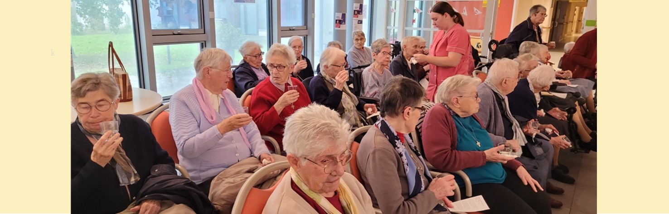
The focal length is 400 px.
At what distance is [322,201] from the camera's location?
1306 millimetres

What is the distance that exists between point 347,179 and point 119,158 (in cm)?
86

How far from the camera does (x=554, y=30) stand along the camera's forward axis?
50.3ft

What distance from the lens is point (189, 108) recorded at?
2.04m

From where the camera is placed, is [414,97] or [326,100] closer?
[414,97]

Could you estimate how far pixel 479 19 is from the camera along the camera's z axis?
6695 millimetres

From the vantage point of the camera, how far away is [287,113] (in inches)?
101

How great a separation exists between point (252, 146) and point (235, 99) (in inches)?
11.5

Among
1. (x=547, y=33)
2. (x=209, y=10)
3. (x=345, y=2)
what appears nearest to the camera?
(x=209, y=10)

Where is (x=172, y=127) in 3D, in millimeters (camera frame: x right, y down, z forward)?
(-816, 105, 2008)

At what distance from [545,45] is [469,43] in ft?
6.28

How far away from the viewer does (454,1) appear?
273 inches

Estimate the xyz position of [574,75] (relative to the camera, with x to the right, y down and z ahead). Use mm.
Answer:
(2941, -383, 4875)

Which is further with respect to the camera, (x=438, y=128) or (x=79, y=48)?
(x=79, y=48)

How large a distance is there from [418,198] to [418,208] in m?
0.05

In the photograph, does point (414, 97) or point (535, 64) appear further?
point (535, 64)

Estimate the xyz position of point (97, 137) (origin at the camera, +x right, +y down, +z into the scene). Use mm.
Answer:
(-901, 115, 1516)

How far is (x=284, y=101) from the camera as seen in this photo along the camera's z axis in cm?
238

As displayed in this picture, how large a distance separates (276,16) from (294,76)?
2233mm

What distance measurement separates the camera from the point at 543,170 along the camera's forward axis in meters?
2.66

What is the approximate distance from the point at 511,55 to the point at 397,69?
1675 mm

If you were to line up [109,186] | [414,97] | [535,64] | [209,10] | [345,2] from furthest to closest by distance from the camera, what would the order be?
1. [345,2]
2. [209,10]
3. [535,64]
4. [414,97]
5. [109,186]

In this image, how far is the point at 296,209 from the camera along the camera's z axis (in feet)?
4.03
